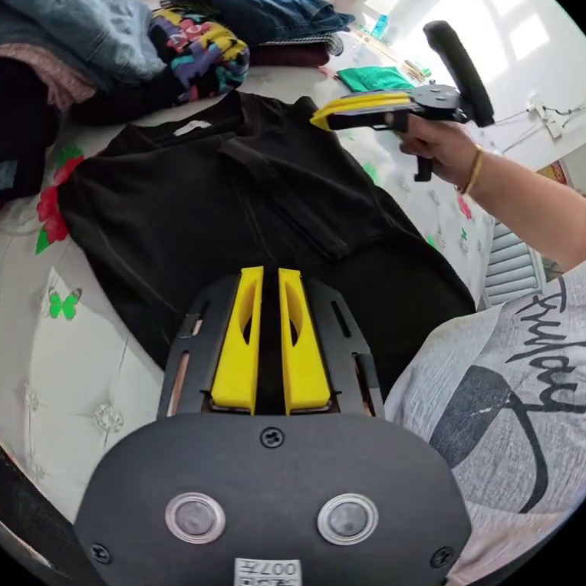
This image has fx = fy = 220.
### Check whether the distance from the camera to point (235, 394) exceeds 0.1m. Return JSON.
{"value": false}

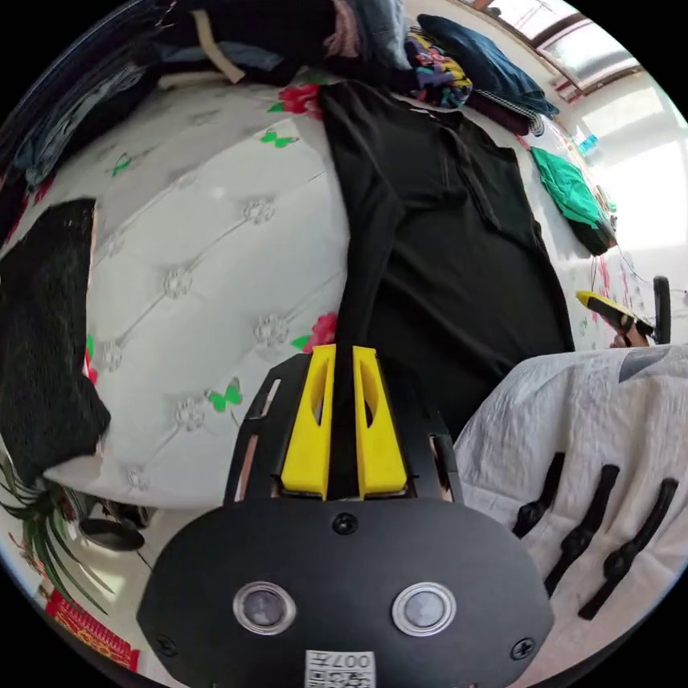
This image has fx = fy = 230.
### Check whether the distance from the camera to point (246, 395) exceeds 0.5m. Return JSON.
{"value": false}

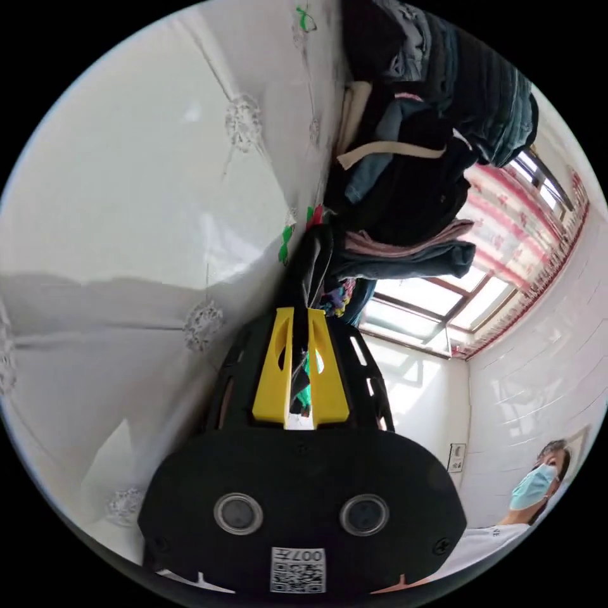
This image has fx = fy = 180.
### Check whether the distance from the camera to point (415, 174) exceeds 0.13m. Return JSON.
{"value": true}

